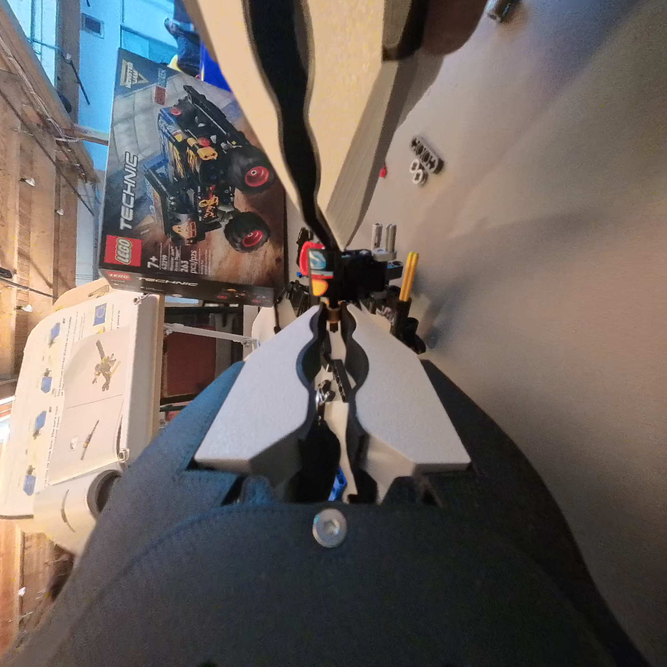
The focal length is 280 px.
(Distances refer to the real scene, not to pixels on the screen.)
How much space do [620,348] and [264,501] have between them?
109mm

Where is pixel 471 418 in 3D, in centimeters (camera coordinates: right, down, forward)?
(3.6, 2.2, 7.4)

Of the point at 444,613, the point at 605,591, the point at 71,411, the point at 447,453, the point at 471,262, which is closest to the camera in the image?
the point at 444,613

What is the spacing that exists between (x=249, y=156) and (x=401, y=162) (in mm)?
273

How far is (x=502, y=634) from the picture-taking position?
38 millimetres

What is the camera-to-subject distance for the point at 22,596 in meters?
4.482

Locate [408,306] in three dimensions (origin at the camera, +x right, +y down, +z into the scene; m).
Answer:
(0.036, -0.013, 0.134)

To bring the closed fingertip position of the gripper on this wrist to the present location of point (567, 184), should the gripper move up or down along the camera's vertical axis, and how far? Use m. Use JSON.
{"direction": "up", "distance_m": 0.036}

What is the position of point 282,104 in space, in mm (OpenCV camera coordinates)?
(-15, -67, 82)

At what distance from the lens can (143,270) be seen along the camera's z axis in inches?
11.50

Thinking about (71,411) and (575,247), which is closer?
(575,247)

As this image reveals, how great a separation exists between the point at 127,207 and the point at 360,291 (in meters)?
0.297

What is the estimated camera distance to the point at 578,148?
0.311ft

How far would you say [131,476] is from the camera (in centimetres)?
6.1

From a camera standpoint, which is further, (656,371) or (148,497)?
(656,371)

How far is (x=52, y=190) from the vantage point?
498.0 centimetres

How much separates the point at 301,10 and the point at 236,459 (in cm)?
12.4

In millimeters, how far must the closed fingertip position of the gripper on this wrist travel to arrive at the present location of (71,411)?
426

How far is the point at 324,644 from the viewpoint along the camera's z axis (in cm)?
3.8

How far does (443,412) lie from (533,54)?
5.54 inches

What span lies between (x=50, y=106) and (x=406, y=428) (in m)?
7.226

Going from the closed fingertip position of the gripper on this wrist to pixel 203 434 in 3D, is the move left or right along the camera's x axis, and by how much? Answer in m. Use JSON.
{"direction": "left", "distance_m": 0.033}

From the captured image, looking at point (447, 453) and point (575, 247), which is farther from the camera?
point (575, 247)

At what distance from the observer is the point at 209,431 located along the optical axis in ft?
0.231

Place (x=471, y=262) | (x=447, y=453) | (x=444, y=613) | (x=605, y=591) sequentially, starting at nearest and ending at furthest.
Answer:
(x=444, y=613) < (x=447, y=453) < (x=605, y=591) < (x=471, y=262)

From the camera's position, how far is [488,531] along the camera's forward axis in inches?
1.92

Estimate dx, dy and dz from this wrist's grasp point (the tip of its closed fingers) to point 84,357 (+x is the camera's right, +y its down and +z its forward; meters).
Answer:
(-0.344, 0.049, 0.235)
